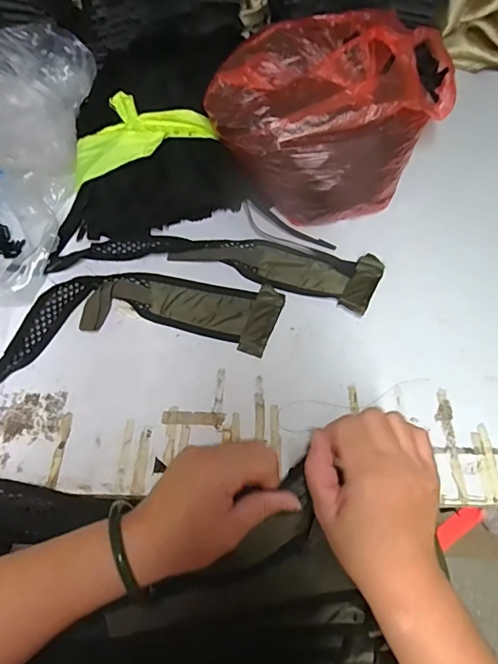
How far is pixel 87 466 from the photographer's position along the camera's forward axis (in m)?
0.50

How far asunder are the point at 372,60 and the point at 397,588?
605 millimetres

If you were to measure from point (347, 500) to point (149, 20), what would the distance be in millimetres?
735

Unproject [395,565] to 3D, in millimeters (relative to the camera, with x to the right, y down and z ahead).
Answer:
(92, 148, 300)

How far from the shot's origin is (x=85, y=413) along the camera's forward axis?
0.53 metres

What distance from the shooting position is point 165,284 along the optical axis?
60.5 centimetres

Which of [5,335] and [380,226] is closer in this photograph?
[5,335]

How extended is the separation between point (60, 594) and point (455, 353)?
18.52 inches

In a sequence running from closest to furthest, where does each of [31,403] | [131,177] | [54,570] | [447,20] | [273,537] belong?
[54,570]
[273,537]
[31,403]
[131,177]
[447,20]

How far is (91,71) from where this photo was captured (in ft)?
2.56

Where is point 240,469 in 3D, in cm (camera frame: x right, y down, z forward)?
(-0.6, 9.2, 31.9)

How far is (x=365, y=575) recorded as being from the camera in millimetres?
302

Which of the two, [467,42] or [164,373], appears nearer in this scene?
[164,373]

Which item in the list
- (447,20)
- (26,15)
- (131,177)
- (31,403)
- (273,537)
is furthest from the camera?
(447,20)

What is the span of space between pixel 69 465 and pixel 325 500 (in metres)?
0.30

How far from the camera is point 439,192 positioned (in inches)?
27.22

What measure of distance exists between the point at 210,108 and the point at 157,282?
23.4 centimetres

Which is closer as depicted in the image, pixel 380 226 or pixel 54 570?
pixel 54 570

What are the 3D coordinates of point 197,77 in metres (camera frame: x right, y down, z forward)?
(-0.073, -0.357, 0.679)

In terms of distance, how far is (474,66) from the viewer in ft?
2.69

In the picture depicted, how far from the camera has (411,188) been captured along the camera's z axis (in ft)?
2.26

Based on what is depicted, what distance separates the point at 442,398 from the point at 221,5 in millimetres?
705

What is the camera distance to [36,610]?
0.29 meters
